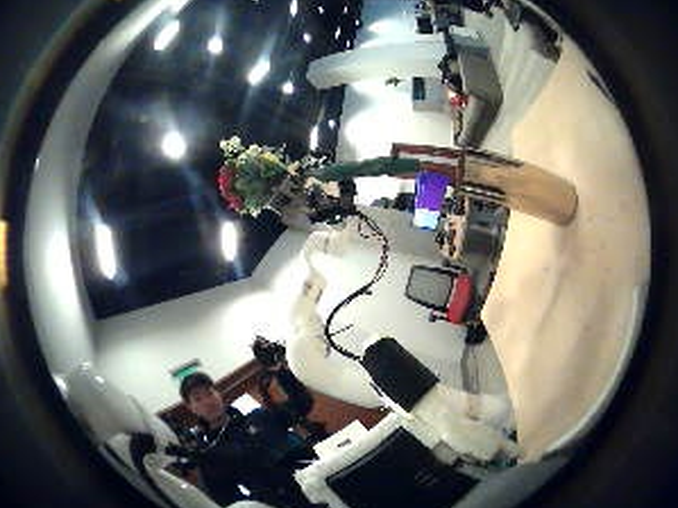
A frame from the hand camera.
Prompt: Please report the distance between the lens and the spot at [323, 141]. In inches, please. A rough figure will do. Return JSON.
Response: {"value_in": 148}

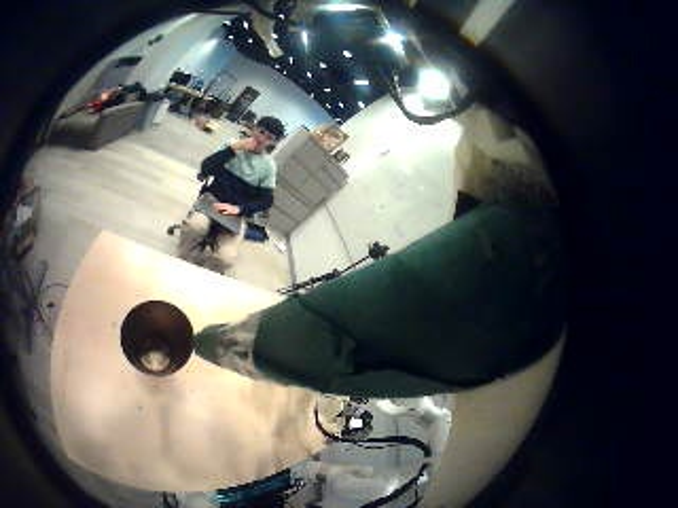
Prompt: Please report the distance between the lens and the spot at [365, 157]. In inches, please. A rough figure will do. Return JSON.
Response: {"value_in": 66}

